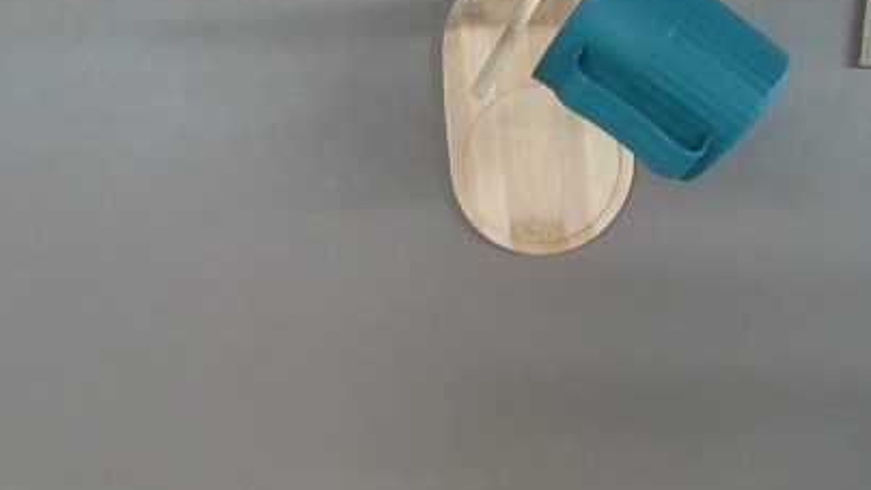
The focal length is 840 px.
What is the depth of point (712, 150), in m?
0.385
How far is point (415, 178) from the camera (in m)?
0.649
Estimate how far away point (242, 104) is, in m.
0.645
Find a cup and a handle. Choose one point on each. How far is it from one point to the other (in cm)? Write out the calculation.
Cup: pixel (665, 67), depth ≈ 37.8 cm
Handle: pixel (669, 160), depth ≈ 38.0 cm
Difference across the image ≈ 4.2 cm
Depth difference = 38.0 - 37.8 = 0.2 cm
Straight-line distance = √(difference across the image² + depth difference²) = √(4.2² + 0.2²) = 4.2 cm
